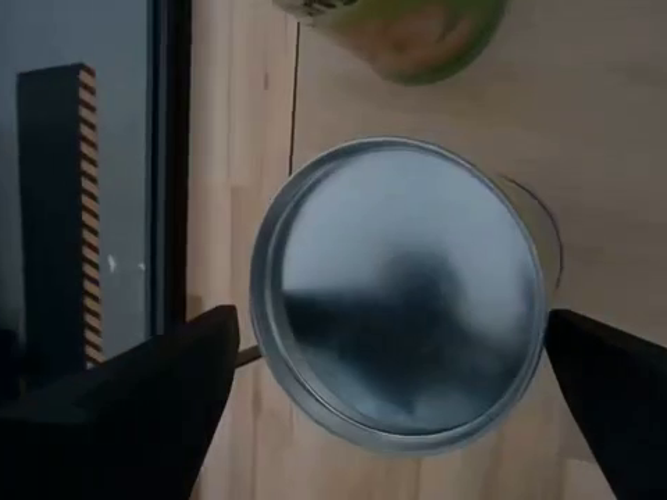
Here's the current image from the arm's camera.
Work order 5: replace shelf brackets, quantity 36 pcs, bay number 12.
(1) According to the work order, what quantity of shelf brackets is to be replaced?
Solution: The work order lists 36 pcs of shelf brackets.
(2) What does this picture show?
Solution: A round, shiny metal object sits between two black gripper fingers above a light wooden surface, with part of a green and orange item at the top and a dark-framed panel on the left.
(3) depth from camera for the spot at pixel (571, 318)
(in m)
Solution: 0.097
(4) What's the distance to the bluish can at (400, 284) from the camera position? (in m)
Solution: 0.107
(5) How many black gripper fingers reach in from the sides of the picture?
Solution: Two black gripper fingers reach in, one from each side.
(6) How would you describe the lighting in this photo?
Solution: Rather dim.
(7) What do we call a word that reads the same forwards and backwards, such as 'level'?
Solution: A word like that is called a palindrome.
